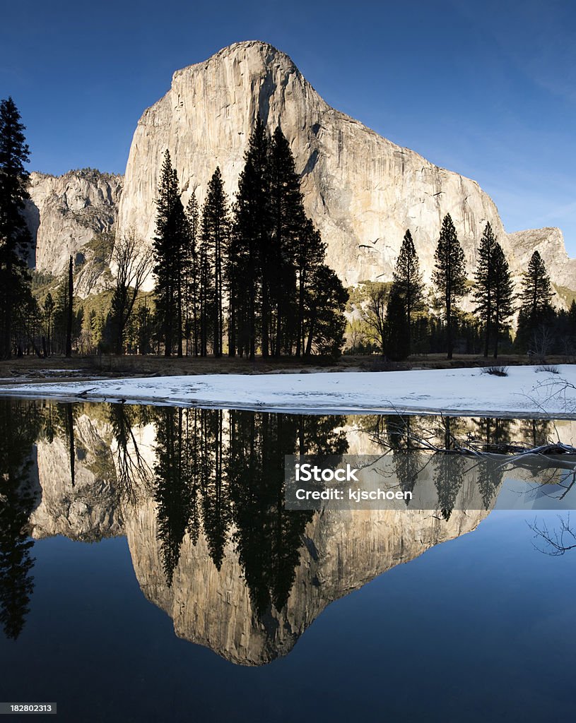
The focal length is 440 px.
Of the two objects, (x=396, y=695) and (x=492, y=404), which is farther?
(x=492, y=404)

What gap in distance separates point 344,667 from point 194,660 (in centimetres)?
74

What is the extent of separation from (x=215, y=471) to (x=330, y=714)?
4225 millimetres

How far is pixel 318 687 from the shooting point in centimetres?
197

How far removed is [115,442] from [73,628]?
18.6 feet

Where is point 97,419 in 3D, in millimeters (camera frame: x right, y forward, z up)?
(-4635, 10789, -1416)

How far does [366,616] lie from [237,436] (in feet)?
20.1

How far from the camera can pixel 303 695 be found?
1.93 meters

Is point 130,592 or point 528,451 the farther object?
point 528,451

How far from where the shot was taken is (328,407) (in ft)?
44.5

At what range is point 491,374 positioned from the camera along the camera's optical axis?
17047mm

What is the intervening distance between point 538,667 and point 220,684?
151cm

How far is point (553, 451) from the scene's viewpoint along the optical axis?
661 centimetres

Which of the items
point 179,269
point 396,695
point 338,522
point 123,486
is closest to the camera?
point 396,695

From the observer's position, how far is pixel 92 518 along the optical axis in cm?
435

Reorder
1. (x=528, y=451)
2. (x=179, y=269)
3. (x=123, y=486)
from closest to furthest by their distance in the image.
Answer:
1. (x=123, y=486)
2. (x=528, y=451)
3. (x=179, y=269)

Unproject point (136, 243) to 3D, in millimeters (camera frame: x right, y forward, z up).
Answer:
(-14249, 41844, 11086)

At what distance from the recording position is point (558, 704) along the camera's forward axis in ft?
6.13

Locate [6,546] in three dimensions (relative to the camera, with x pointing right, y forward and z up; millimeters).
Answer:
(-2248, 3549, -1482)

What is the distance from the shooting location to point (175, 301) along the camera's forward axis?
41.0m

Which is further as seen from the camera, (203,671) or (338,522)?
(338,522)

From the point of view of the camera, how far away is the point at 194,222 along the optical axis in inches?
1855

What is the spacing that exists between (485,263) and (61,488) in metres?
60.5
